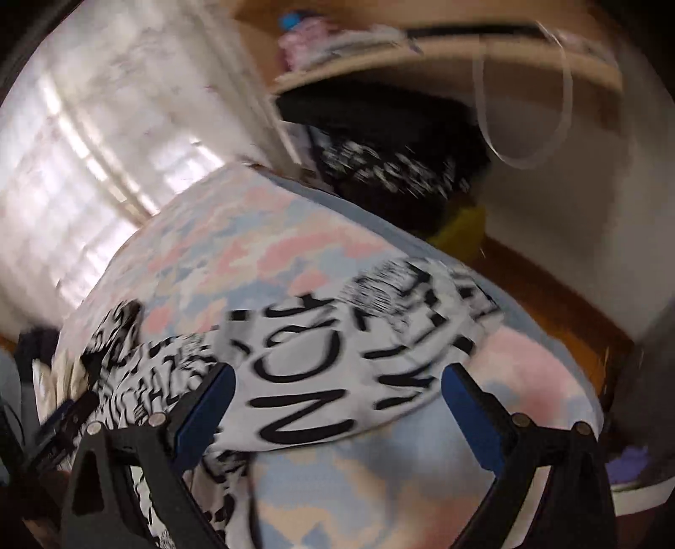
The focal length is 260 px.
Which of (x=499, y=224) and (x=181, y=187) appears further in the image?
(x=181, y=187)

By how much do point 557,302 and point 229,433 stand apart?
1070 mm

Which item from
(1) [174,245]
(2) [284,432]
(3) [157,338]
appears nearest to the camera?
(2) [284,432]

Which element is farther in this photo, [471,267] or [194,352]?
[471,267]

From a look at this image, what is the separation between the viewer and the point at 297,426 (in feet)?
0.687

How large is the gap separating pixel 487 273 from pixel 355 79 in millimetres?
920

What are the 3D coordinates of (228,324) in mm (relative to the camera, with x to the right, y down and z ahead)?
(-152, 47, 337)

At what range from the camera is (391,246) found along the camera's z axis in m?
0.364

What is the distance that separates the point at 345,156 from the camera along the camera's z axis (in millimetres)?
770

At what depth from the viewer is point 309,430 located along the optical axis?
0.205m

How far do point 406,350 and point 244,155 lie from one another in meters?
1.185

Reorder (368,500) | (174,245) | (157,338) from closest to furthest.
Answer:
(368,500) < (157,338) < (174,245)

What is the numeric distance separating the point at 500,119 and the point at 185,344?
38.17 inches

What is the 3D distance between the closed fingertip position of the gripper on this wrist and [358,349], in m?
0.154

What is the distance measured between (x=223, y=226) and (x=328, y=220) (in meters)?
0.322

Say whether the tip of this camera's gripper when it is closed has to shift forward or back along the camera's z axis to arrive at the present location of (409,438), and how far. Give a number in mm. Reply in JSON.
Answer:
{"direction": "forward", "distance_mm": 64}

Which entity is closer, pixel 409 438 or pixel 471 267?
pixel 409 438

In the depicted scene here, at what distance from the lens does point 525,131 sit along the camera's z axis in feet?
1.612

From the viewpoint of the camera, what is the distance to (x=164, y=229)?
816 millimetres

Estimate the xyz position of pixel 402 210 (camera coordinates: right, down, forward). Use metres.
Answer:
(0.181, -0.226, 0.690)

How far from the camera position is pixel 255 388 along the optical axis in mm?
266

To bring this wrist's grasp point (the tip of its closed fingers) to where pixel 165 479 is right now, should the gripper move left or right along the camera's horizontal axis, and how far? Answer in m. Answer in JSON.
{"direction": "left", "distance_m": 0.046}

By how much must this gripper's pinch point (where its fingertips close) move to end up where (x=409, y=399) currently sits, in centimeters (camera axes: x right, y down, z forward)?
(6.1, 5.8, 7.7)

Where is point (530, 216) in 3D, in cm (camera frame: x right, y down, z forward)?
(62.8, -24.4, 64.9)

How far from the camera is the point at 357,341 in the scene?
0.286m

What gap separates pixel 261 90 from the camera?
915 mm

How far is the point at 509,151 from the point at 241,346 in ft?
2.844
